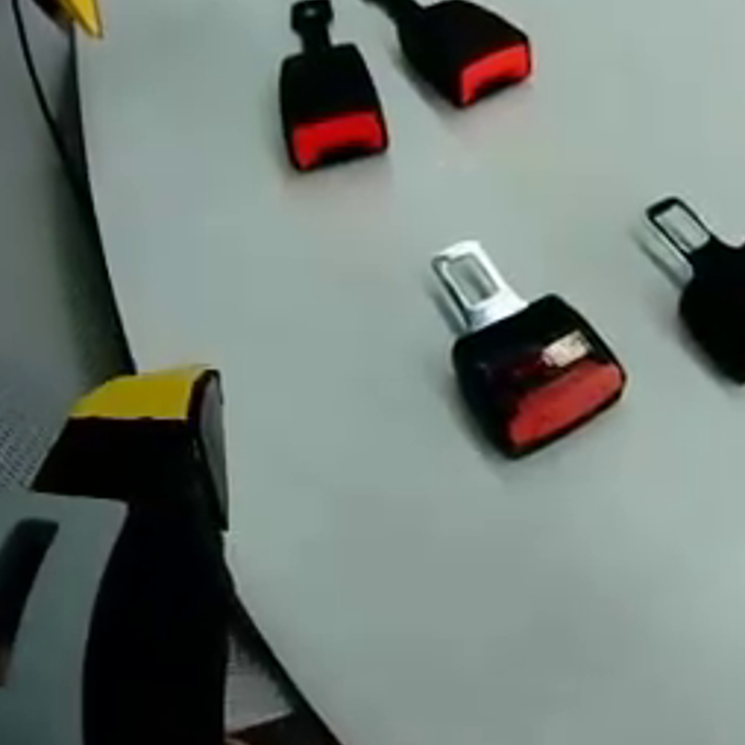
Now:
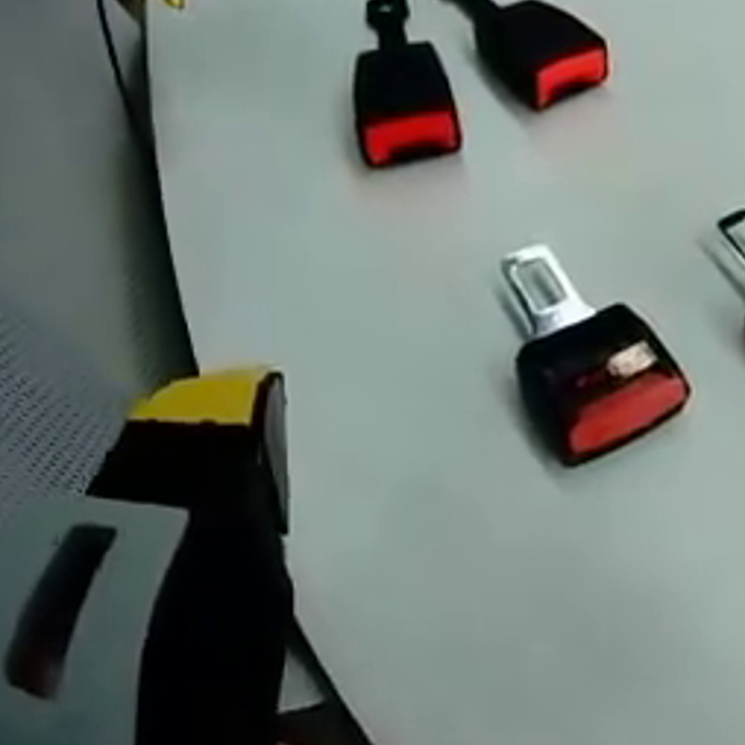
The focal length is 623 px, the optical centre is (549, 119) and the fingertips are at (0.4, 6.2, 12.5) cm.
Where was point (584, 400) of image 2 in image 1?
[521, 392]
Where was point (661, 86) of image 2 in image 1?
[585, 77]
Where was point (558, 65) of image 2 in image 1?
[482, 63]
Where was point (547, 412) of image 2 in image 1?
[485, 405]
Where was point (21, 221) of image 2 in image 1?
out of view
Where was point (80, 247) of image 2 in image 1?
[14, 259]
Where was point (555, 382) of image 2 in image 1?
[491, 375]
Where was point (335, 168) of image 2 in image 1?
[263, 172]
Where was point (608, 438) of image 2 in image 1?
[547, 429]
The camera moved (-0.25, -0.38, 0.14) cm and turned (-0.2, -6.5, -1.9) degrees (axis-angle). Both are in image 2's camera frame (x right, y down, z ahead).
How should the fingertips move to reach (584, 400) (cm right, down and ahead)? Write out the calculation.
Same point in image 1: (521, 392)
Lens distortion: too large to triangulate
Estimated depth ≈ 19.4 cm
Right of the camera ≈ 1.2 cm
Down from the camera ≈ 9.4 cm
From the fingertips = (right, down, depth) − fingertips = (1.2, 9.4, 19.4) − (0.4, 6.2, 12.5) = (0.8, 3.2, 6.9) cm
Between the fingers? no
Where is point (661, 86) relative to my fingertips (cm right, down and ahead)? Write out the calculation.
Same point in image 1: (585, 77)
Lens distortion: small
With the camera's turn undone = (585, 77) rotated by (0.2, 6.5, 1.9) degrees = (658, 77)
Parallax in y = 77 − 86 = -9 px, too small to triangulate
Estimated depth ≈ 36.0 cm
Right of the camera = (x − centre x) × depth / focal length = (661 − 549) × 36.0 / 623 = 6.5 cm
Down from the camera = (y − centre y) × depth / focal length = (86 − 119) × 36.0 / 623 = -1.9 cm
From the fingertips = (right, down, depth) − fingertips = (6.5, -1.9, 36.0) − (0.4, 6.2, 12.5) = (6.1, -8.1, 23.5) cm
Between the fingers? no
